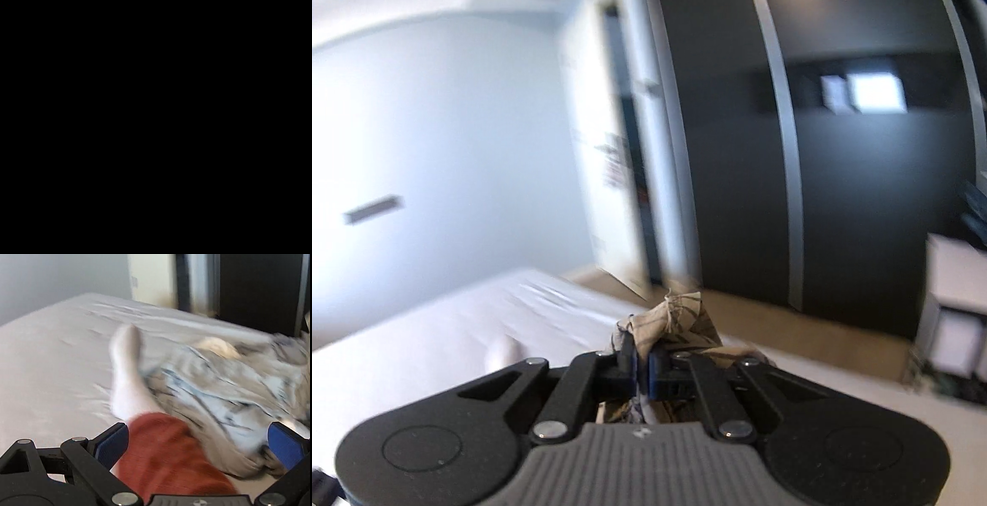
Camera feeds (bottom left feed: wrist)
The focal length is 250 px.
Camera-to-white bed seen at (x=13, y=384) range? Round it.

about 64cm

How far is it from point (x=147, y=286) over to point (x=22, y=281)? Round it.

about 120cm

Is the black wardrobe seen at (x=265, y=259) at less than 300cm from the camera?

yes

